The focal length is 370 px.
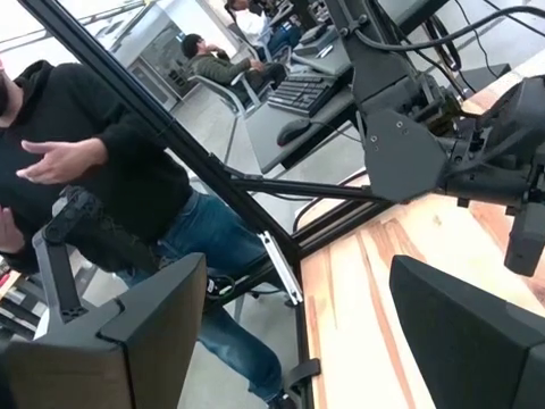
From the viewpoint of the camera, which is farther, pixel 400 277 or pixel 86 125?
pixel 86 125

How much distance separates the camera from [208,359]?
6.911ft

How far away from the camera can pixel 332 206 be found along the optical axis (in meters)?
0.821

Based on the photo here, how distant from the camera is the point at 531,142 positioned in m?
0.286

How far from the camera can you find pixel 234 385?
182.6 centimetres

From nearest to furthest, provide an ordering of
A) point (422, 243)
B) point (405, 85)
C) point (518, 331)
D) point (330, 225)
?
point (518, 331) → point (405, 85) → point (422, 243) → point (330, 225)

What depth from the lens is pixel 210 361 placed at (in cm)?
208.2

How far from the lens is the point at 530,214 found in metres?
0.287

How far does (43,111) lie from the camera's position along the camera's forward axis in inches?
32.42

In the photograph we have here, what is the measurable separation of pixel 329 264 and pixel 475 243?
0.854 feet

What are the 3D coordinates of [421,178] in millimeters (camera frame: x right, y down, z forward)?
(116, -20, 288)

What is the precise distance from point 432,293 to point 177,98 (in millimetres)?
4936

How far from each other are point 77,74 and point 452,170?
0.835 meters

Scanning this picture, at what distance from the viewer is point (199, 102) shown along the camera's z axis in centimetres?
482.1

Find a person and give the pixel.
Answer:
[70,148]

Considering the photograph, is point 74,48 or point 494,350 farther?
point 74,48

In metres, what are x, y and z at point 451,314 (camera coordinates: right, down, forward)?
(0.037, 0.023, 0.077)

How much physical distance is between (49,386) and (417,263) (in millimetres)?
86
